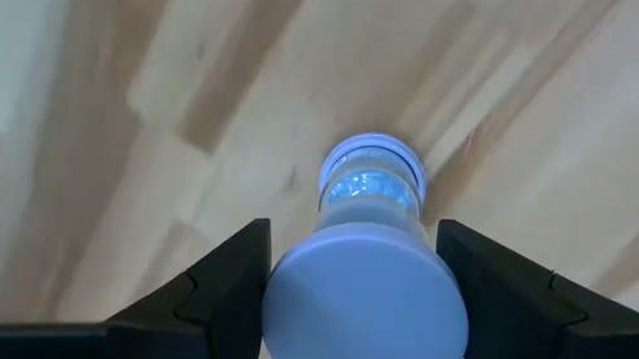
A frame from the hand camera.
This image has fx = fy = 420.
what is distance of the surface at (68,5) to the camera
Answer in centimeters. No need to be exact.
17cm

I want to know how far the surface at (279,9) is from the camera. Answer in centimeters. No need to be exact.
16cm

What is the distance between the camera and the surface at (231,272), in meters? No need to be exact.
0.08m

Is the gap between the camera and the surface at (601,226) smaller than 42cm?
yes

